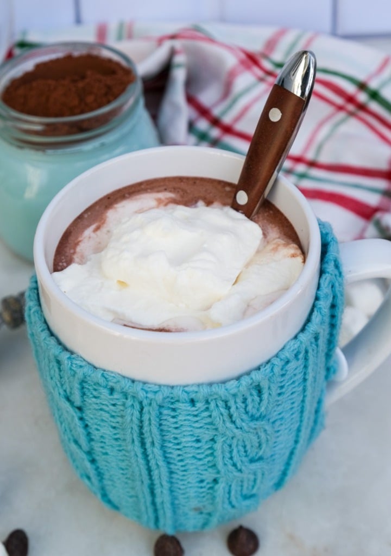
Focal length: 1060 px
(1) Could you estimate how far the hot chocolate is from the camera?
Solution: ~13.9 in
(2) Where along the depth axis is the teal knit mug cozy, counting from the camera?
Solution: ~13.2 in
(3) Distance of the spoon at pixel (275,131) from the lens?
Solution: ~14.2 in
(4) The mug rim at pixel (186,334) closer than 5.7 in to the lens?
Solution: No
